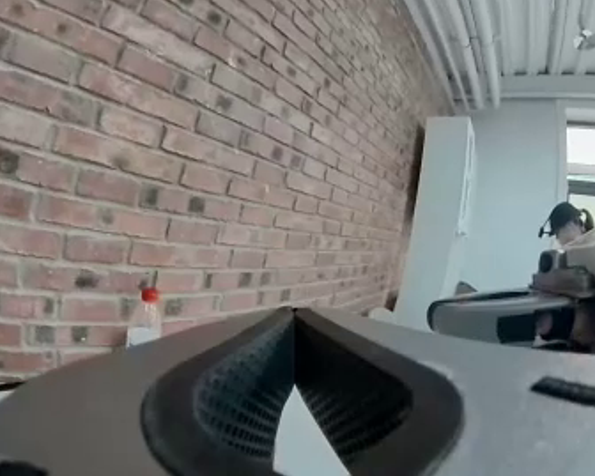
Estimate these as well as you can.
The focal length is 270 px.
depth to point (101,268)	0.437 m.
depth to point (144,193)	0.461 m.
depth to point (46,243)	0.350 m.
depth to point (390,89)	1.130 m.
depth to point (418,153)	1.580 m.
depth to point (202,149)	0.526 m.
